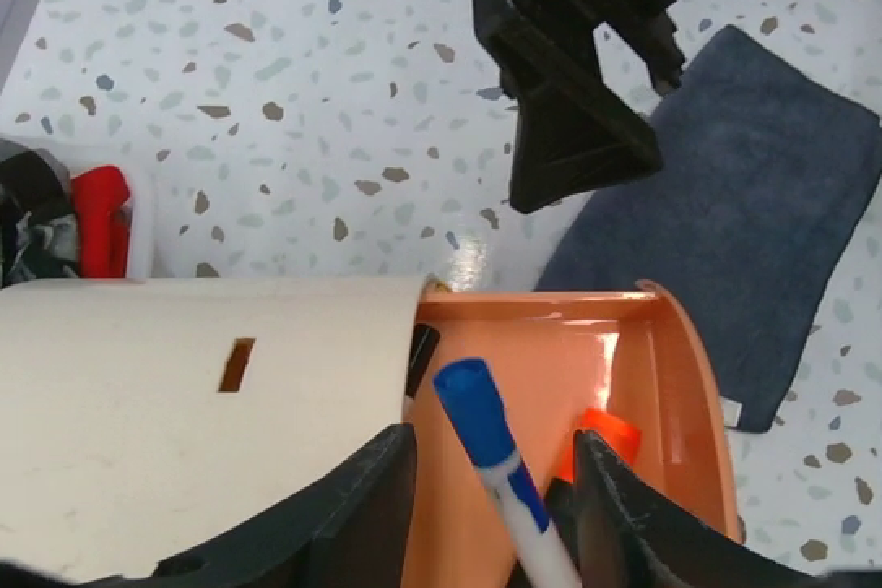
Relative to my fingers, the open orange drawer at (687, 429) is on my right.
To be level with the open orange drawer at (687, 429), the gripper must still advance 0.049 m.
